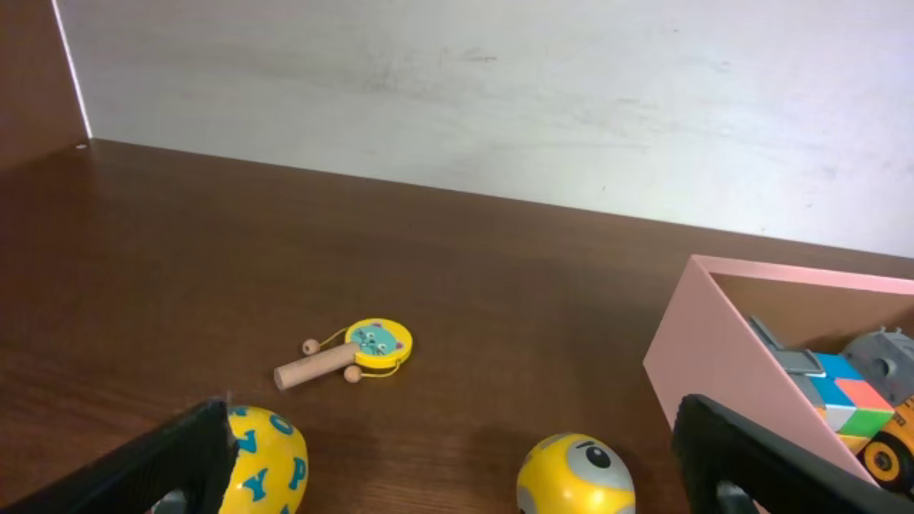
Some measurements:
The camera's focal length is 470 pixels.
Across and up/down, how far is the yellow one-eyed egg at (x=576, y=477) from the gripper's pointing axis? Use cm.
right 5.5 centimetres; down 11.4 centimetres

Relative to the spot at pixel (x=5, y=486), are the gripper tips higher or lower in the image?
higher

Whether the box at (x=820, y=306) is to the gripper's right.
yes

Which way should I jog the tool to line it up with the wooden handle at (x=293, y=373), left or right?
left

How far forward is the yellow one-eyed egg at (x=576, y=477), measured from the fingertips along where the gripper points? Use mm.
78 millimetres

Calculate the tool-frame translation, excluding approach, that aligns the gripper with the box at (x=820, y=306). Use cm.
right 26.2 centimetres; down 10.5 centimetres

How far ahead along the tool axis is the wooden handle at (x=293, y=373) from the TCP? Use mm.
166 millimetres

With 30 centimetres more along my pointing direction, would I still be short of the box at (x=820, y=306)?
no

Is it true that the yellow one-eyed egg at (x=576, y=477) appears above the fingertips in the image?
no

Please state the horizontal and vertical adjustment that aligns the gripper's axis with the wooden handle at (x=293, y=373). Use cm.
left 10.7 centimetres; down 12.8 centimetres

